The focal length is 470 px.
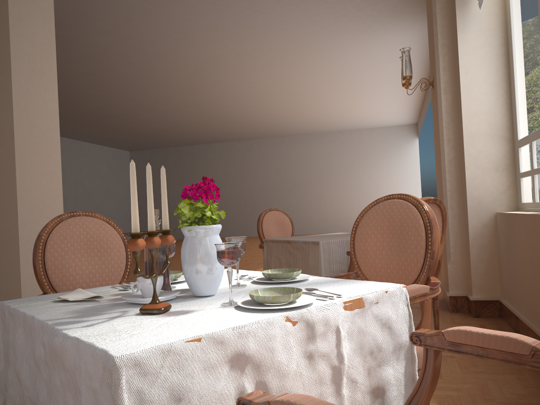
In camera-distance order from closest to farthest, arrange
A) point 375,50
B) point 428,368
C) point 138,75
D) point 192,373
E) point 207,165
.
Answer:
point 192,373 < point 428,368 < point 375,50 < point 138,75 < point 207,165

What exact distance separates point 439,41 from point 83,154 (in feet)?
53.3

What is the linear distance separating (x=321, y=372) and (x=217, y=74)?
390 inches

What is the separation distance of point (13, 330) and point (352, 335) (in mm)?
812

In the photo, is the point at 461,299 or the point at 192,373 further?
the point at 461,299

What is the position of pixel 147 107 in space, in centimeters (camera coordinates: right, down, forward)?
(-339, -278, 1294)

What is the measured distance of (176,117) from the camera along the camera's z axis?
567 inches

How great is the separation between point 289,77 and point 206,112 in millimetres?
3936

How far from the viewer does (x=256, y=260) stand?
899cm

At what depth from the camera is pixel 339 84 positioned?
11.6 metres

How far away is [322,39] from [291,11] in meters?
1.41

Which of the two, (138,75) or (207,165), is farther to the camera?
(207,165)

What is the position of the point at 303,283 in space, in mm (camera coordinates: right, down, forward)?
(93, 209, 1300)

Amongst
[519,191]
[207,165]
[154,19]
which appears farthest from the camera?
[207,165]

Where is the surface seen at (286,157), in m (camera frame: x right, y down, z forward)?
(0.65, -2.06, 18.92)

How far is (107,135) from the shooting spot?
16658mm

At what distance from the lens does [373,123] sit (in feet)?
55.9

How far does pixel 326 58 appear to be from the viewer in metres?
9.58

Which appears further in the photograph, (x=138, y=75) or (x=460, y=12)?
(x=138, y=75)

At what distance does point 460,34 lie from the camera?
3.60 meters

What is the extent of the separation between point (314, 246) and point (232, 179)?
16.5 metres

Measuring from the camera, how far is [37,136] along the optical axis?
4.92m

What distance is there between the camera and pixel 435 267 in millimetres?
1701
